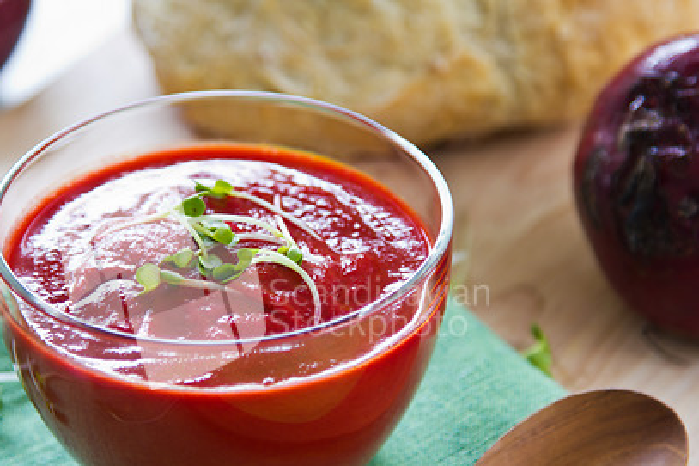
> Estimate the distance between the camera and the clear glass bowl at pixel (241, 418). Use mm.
364mm
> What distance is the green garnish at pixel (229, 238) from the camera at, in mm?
380mm
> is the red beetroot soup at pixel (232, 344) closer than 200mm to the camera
no
